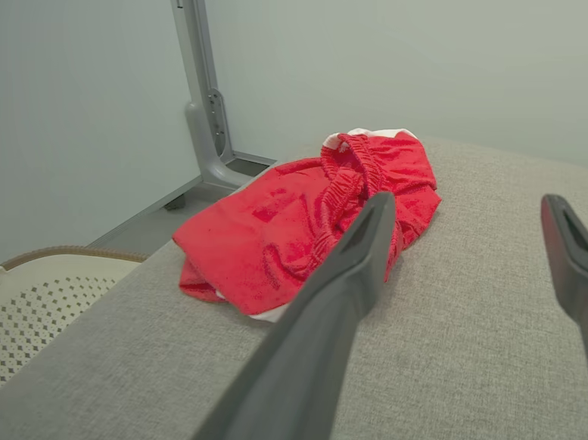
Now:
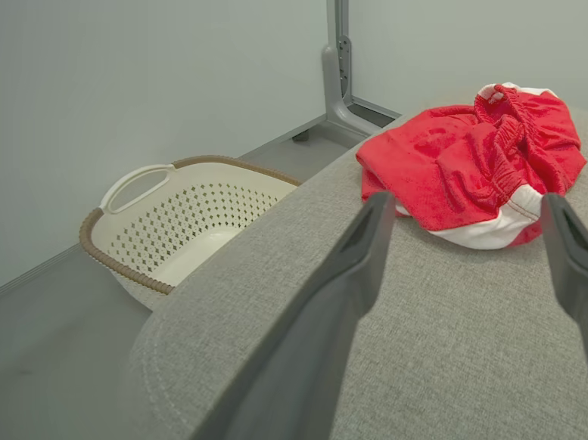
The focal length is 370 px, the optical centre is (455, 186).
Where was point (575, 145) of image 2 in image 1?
[428, 185]
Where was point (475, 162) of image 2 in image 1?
[307, 225]
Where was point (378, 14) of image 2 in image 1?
[247, 64]
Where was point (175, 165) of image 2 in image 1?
[5, 266]
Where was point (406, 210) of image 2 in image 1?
[223, 295]
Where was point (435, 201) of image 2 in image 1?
[255, 279]
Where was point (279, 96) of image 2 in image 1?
[139, 164]
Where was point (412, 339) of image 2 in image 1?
out of view
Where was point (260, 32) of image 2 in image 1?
[103, 98]
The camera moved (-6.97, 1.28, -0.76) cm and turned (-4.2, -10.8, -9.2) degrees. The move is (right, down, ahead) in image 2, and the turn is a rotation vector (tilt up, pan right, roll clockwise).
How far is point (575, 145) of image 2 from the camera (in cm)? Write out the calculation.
Same point in image 1: (428, 185)
Lens distortion: small
Without the rotation = (428, 185) rotated by (4.2, 10.8, 9.2) degrees = (500, 159)
Shift in x = 500 - 575 = -75 px
Pixels from centre = 500 - 455 = 45 px
Depth = (focal length × move right - pixels from centre × move ahead) / shift = (370 × (-6.97) - 45 × (-0.76)) / (-75) = (-2578.9 - (-34.2)) / (-75) = -2544.7 / (-75) = 33.9 cm
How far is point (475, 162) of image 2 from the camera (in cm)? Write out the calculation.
Same point in image 1: (307, 225)
Lens distortion: small
Without the rotation = (307, 225) rotated by (4.2, 10.8, 9.2) degrees = (381, 179)
Shift in x = 381 - 475 = -94 px
Pixels from centre = 381 - 455 = -74 px
Depth = (focal length × move right - pixels from centre × move ahead) / shift = (370 × (-6.97) - (-74) × (-0.76)) / (-94) = (-2578.9 - 56.24) / (-94) = -2635.14 / (-94) = 28.0 cm
